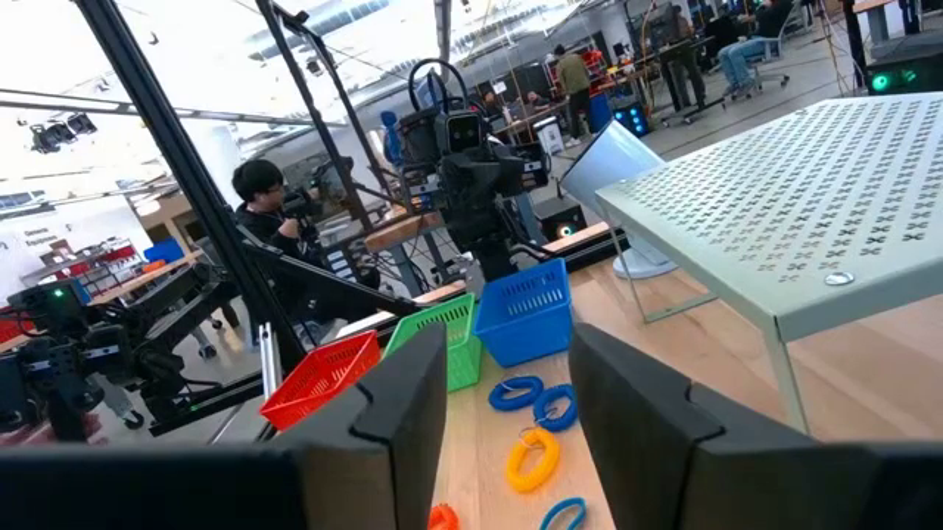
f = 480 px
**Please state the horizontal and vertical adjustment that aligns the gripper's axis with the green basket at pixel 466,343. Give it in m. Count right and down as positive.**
[-0.015, 0.207]

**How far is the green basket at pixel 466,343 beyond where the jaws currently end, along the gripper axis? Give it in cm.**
35.5

